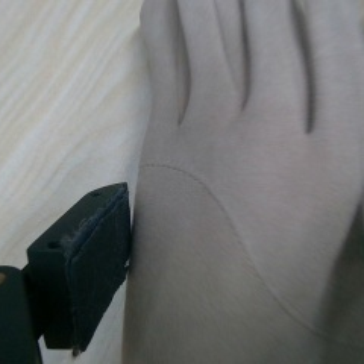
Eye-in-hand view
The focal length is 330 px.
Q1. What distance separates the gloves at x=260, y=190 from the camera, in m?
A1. Approximately 0.107 m.

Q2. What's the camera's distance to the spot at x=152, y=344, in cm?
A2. Somewhere near 9.2 cm.

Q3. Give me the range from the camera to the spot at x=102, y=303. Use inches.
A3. 3.3 in or so.

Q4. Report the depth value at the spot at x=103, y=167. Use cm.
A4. Maybe 13.8 cm.

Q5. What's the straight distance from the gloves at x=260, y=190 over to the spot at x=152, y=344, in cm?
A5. Estimated: 5.6 cm.

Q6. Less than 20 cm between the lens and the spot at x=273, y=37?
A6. yes

